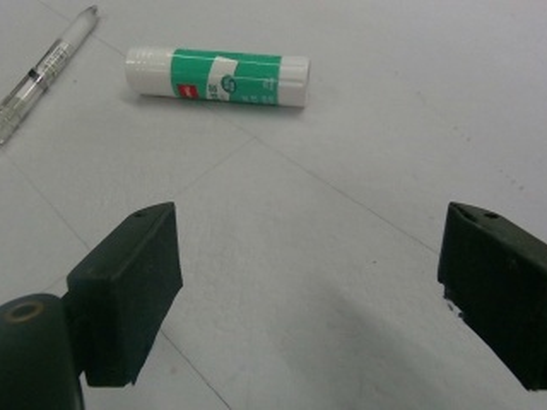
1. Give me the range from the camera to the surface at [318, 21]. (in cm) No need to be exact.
That's 26 cm.
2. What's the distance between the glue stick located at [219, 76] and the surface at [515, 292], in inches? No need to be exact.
6 in or so.
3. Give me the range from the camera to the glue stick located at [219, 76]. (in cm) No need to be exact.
Depth: 19 cm.
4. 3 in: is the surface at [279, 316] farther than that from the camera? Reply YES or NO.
YES
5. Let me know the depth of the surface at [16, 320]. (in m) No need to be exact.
The depth is 0.06 m.
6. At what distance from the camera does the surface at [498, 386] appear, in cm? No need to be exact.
12 cm, roughly.
